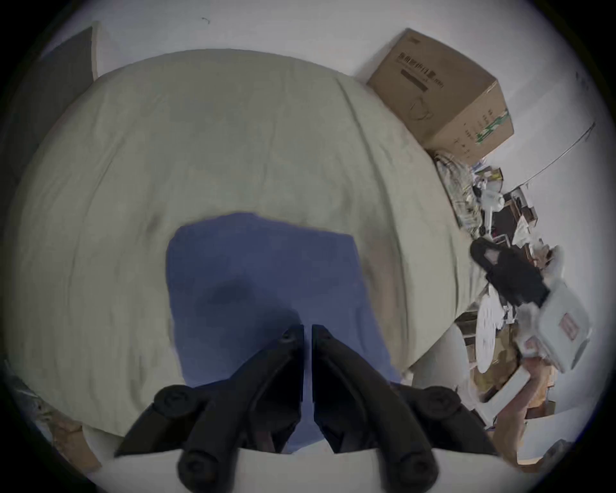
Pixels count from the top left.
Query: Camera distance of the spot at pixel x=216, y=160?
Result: The spot at pixel x=216, y=160 is at a depth of 8 inches.
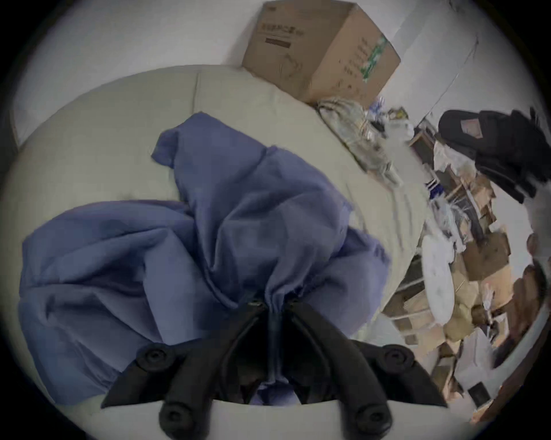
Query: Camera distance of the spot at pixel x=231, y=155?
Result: The spot at pixel x=231, y=155 is at a depth of 8 inches.
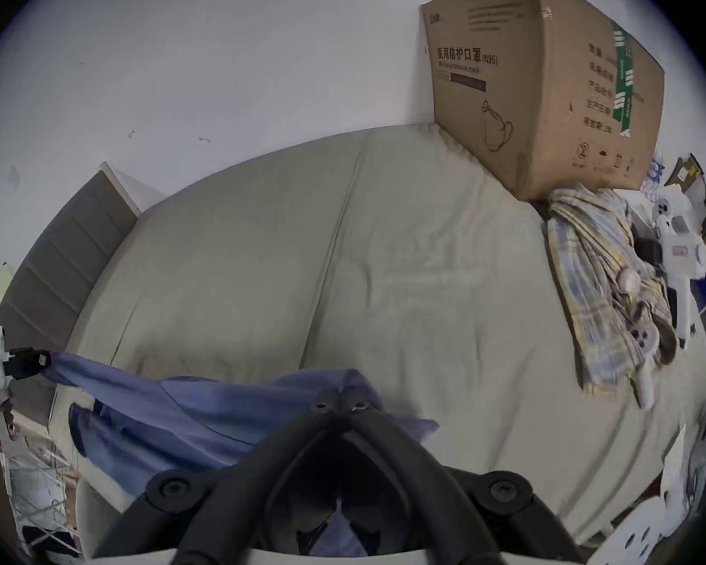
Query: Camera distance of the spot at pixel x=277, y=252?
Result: The spot at pixel x=277, y=252 is at a depth of 17 inches.
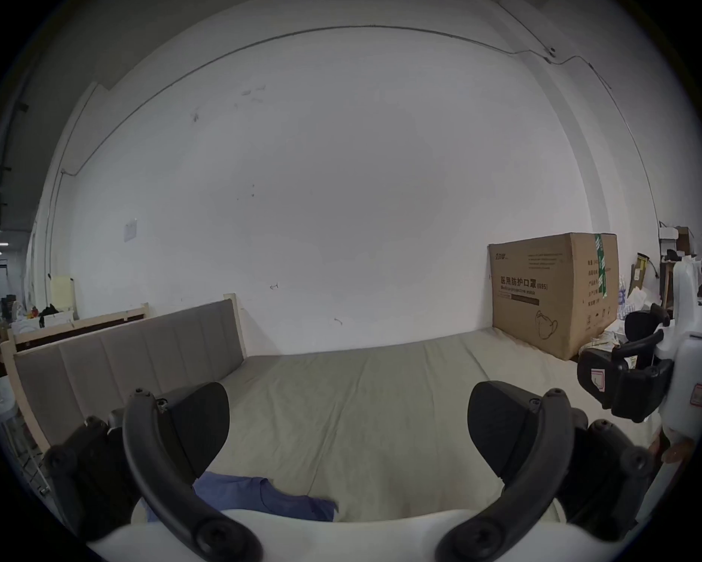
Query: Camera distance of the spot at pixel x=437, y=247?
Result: The spot at pixel x=437, y=247 is at a depth of 43 inches.
